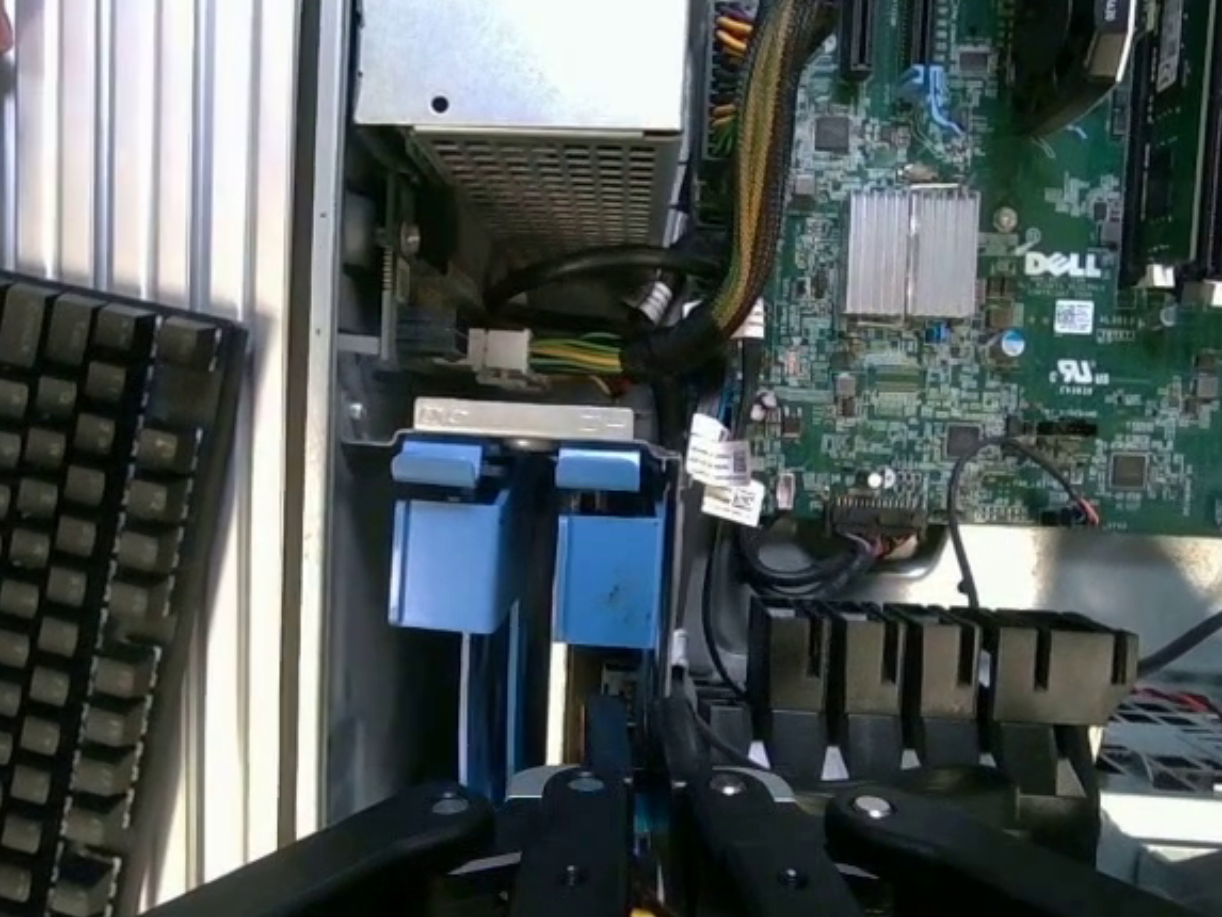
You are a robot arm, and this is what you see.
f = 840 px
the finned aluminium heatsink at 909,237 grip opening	4.3 cm
